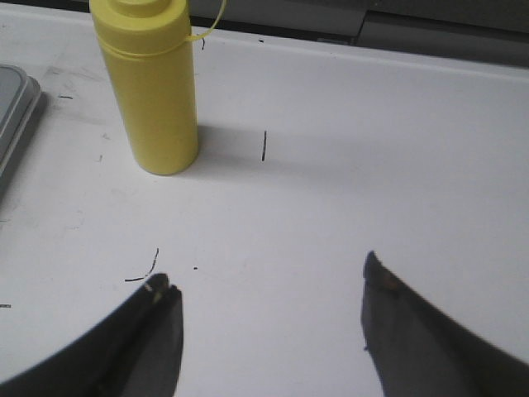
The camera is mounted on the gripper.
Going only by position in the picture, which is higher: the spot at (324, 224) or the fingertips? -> In the picture, the spot at (324, 224) appears higher than the fingertips.
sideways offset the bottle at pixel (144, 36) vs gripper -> About 7.7 centimetres left, I think.
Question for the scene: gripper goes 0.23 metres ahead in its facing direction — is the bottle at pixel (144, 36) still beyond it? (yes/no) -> no
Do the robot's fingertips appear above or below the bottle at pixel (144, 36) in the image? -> In the image, the robot's fingertips are below the bottle at pixel (144, 36).
